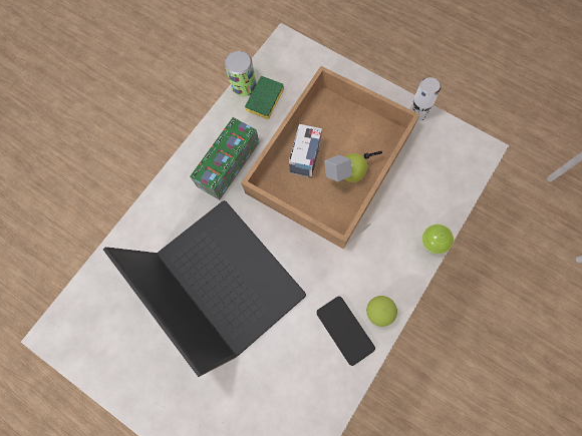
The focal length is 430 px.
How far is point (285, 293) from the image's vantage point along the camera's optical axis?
3.458 ft

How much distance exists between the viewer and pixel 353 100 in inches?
47.59

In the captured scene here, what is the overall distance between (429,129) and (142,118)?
1.45 meters

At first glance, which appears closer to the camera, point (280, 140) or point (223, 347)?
point (223, 347)

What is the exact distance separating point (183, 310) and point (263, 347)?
213 millimetres

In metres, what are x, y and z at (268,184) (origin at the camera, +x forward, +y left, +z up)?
(1.151, 0.060, 0.089)

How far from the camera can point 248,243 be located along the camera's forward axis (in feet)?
3.60

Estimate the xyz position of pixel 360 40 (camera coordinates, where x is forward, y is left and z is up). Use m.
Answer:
(2.184, -0.356, 0.906)

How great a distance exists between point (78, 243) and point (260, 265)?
1207mm

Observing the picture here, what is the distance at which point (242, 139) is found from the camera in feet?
3.66

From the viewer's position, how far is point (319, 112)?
121.0 centimetres

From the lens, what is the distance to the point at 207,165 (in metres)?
1.10

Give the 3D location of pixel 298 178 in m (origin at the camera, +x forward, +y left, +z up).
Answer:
(1.153, -0.021, 0.105)

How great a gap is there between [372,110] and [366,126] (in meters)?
0.05

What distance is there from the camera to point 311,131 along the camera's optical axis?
3.628 feet

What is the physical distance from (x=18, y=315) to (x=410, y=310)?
5.446 ft

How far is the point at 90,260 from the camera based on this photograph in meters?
1.11

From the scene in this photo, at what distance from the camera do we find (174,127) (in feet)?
6.81

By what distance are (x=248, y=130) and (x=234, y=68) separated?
172mm
